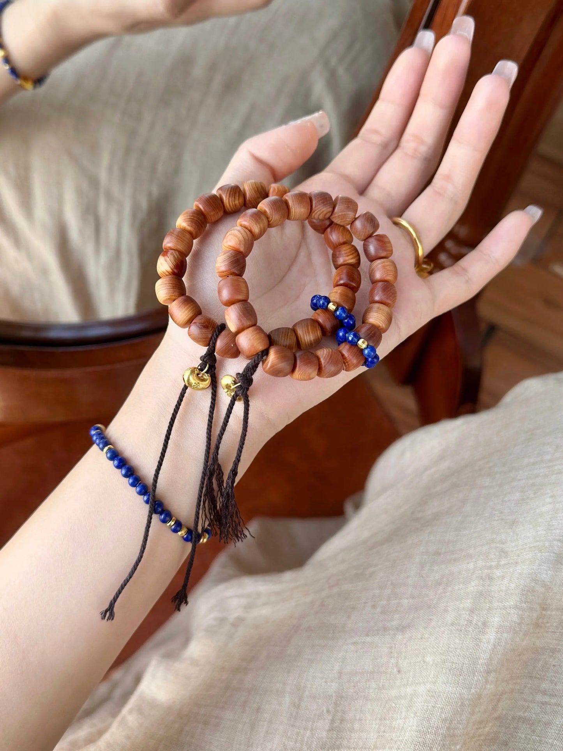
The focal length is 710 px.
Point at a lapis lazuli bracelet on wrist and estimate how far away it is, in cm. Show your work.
Location: (143, 486)
Edge pixels: (90, 428), (198, 542)
Apparent size = √((198 − 90)² + (542 − 428)²) = 157 px
Real size ≈ 5.6 cm
Distance from the camera = focal length × real size / apparent size = 710 × 5.6 / 157 = 25.3 cm
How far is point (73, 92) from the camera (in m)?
0.324
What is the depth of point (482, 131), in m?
0.274
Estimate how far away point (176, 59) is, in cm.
31.5
